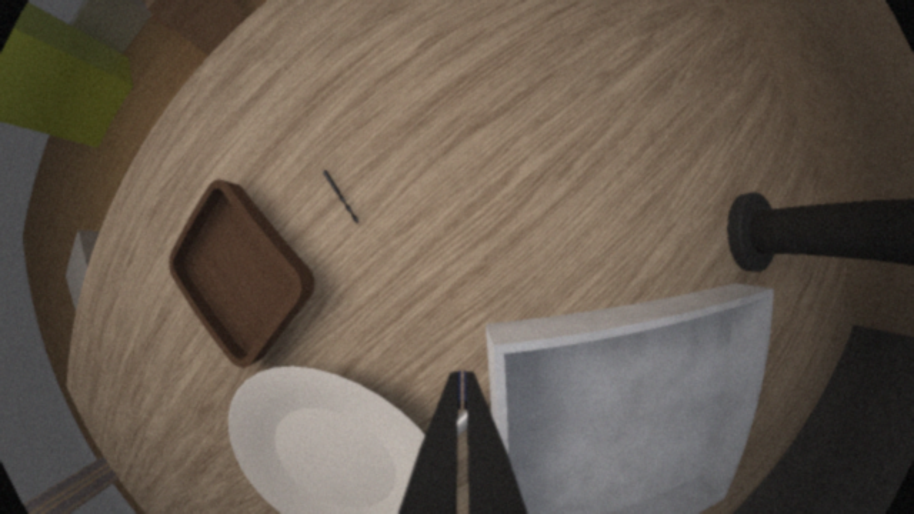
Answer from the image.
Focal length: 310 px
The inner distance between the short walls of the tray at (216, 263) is 13.1 cm.
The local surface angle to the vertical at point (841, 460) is 0°.
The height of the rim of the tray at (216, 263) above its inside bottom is 1.7 cm.
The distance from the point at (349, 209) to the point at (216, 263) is 15.3 cm.
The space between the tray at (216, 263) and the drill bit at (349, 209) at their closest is 5.8 cm.
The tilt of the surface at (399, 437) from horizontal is 23°.
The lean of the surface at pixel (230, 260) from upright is 90°.
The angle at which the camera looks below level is 89°.
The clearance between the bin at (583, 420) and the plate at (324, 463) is 4.5 cm.
